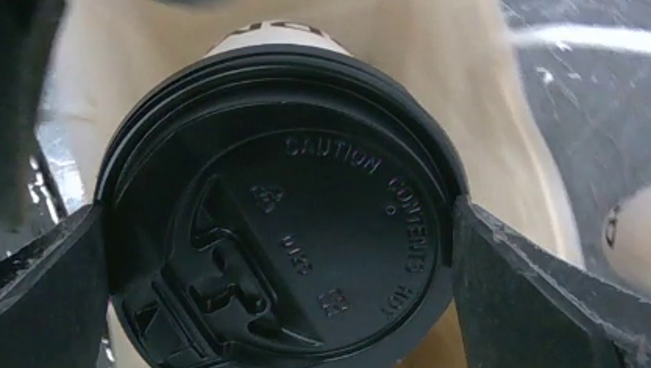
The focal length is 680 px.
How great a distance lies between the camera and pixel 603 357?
0.08 meters

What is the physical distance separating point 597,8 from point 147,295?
0.41 meters

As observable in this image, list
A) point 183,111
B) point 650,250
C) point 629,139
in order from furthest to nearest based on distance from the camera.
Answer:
point 629,139 > point 650,250 > point 183,111

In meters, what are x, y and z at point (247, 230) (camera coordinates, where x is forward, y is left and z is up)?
(0.148, 0.017, -0.010)

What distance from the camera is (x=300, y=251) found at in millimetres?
150

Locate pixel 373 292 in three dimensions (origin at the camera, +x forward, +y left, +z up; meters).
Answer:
(0.153, -0.011, -0.024)

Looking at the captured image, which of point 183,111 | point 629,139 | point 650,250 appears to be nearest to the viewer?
point 183,111

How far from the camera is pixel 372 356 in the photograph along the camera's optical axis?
15.9 centimetres

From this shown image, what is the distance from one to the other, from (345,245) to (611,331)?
0.241 ft

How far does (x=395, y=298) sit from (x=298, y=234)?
2.7 cm

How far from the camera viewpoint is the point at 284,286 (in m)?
0.15

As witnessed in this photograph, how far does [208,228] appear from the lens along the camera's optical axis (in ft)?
0.48

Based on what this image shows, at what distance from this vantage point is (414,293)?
154 millimetres

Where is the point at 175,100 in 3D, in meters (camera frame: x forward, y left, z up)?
(0.138, 0.031, 0.017)

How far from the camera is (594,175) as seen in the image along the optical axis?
0.45 metres

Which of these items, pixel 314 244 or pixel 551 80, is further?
pixel 551 80

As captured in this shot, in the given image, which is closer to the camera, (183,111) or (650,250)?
(183,111)

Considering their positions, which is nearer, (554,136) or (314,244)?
(314,244)

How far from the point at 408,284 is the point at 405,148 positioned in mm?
32

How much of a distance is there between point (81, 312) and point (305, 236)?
5.0 centimetres

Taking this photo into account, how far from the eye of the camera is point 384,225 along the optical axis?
0.15 metres

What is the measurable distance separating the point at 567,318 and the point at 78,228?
0.08 meters

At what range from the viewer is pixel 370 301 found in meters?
0.15
